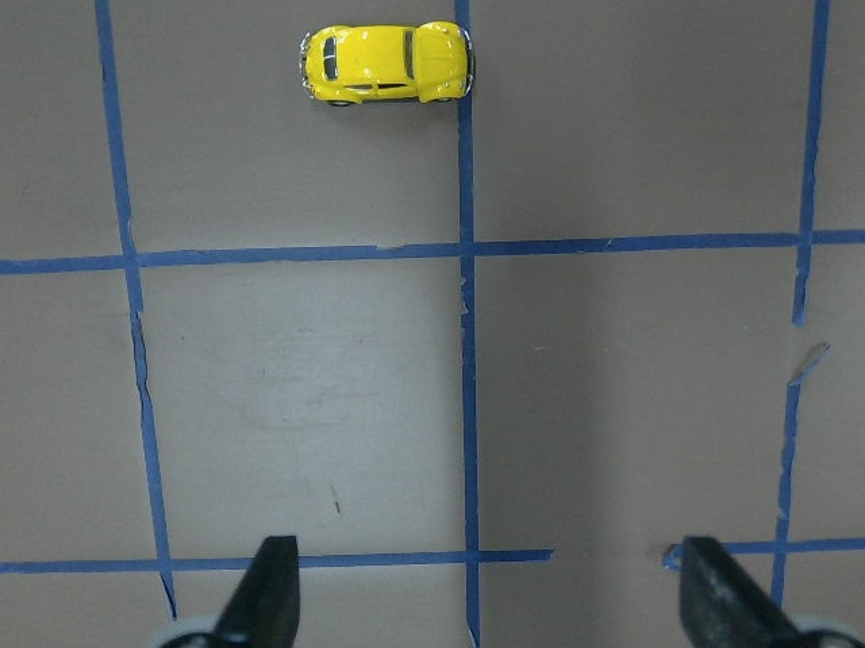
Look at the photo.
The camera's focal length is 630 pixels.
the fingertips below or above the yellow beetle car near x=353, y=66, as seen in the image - below
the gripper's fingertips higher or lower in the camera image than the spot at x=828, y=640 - higher
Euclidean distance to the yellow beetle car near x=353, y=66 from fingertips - 323 millimeters
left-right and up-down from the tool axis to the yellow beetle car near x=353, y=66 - 64 millimeters left, 194 millimeters up
